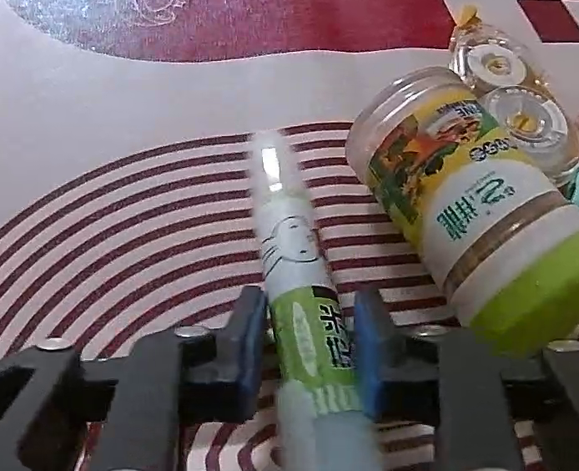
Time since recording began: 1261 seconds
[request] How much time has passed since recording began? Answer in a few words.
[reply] 1261 seconds
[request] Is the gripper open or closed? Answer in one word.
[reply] Open
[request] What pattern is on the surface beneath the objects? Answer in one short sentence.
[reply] It has curved dark red stripes on a white background.
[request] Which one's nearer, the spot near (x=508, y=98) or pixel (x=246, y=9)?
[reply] spot near (x=508, y=98)
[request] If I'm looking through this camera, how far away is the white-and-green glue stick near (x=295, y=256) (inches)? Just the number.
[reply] 6.2
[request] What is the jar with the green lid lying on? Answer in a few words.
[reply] A striped surface
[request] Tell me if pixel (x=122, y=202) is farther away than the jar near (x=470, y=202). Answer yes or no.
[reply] yes
